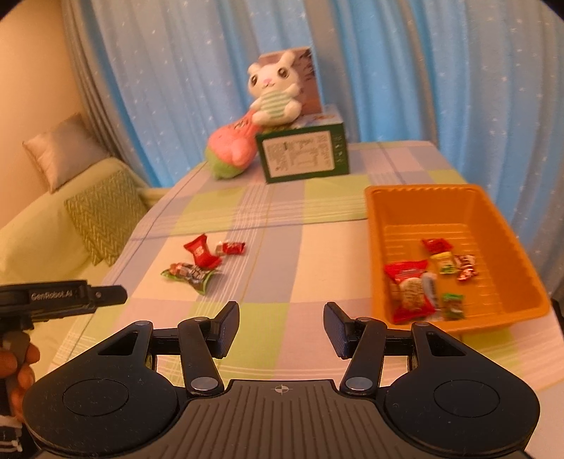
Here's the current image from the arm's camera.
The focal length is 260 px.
Query: Could you tell me how far apart the spot at (x=228, y=58) and the spot at (x=233, y=259) really are, in cm?
Result: 80.3 centimeters
Query: Could you tell me how far apart the spot at (x=217, y=28) and the spot at (x=161, y=85) really are, in cm?
Result: 43.1 centimeters
Query: Could you tell me how far apart the spot at (x=340, y=328) and the spot at (x=246, y=142) really are, in cm?
Result: 63.0 centimeters
Query: Which is nearest the camera out of the spot at (x=217, y=28) and the spot at (x=340, y=328)?
Result: the spot at (x=340, y=328)
Query: Find the depth of the spot at (x=233, y=259). In cm, please.
Result: 44.5 centimeters
Query: Does the gap between the lens and the spot at (x=228, y=58) exceed 200 centimeters?
Result: no
